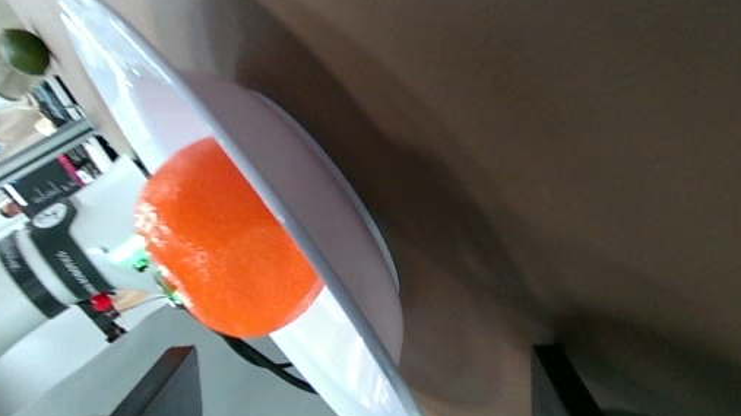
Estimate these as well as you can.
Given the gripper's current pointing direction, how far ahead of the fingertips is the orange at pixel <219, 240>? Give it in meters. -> 0.012
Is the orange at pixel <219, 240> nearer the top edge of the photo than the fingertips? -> yes
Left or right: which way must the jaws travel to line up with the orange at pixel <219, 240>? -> left
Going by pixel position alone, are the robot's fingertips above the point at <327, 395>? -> yes
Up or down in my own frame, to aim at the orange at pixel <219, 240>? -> up
